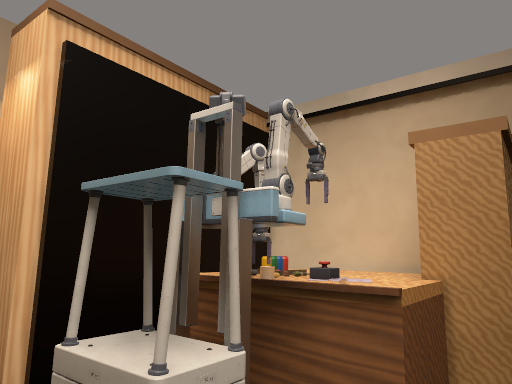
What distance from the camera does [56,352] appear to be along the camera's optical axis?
1162 mm

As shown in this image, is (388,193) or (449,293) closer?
(449,293)

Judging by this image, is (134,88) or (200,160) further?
(134,88)

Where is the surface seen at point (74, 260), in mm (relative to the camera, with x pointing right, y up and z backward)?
(-1001, -378, -2059)

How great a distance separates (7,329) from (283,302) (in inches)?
53.93

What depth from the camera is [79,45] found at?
224.2 centimetres

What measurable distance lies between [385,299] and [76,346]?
1.052 metres

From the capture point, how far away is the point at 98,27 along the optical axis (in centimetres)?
233.1

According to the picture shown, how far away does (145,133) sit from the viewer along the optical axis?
2.512 m

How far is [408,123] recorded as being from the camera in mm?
2983

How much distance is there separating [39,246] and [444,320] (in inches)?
82.64

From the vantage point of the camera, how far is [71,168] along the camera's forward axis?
208.9 centimetres

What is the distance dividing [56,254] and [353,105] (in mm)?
2510

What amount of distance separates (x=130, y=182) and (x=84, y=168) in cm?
120.1

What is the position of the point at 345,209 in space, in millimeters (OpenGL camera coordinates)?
(768, -150, -3203)

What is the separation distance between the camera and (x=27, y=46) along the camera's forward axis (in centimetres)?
221.1

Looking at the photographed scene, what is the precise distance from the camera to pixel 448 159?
1938 mm

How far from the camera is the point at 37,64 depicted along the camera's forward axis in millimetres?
2079

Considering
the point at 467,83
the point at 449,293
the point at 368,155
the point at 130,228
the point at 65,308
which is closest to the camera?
the point at 449,293

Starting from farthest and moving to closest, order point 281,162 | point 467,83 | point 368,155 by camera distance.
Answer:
point 368,155 > point 467,83 > point 281,162

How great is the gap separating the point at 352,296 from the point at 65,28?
2.144 metres

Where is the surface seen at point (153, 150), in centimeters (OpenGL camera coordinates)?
(-70.1, 28.4, -255.3)

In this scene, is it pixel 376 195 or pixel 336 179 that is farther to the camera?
pixel 336 179
